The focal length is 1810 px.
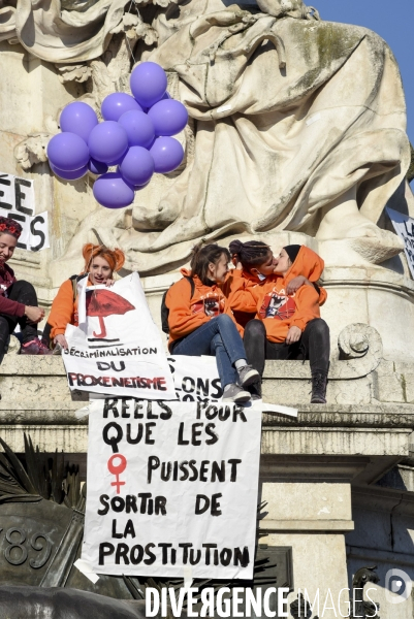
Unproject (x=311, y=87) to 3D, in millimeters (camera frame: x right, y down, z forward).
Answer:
(982, -2095, 17031)

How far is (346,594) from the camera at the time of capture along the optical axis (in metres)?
13.5

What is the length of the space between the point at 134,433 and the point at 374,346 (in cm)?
216

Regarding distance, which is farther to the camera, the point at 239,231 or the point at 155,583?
the point at 239,231

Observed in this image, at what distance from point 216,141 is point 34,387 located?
438 centimetres

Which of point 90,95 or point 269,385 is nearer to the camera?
point 269,385

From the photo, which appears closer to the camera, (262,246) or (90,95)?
(262,246)

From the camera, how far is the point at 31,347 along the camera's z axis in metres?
14.4

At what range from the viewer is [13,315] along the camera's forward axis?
47.0ft

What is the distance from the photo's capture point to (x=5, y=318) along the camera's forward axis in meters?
14.3

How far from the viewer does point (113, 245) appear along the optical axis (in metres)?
17.2

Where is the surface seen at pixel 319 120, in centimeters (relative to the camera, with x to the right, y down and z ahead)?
(106, -178, 1700)

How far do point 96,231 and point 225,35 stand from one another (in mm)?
2262

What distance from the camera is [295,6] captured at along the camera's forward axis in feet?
57.5

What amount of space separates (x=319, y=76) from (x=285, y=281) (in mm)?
3004

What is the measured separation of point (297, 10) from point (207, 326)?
190 inches

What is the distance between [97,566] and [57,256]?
538 centimetres

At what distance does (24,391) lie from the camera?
1389 cm

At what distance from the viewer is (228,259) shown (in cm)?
1441

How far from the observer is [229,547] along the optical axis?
13094 millimetres

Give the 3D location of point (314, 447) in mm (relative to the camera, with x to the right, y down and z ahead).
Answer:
(803, 1030, 13523)
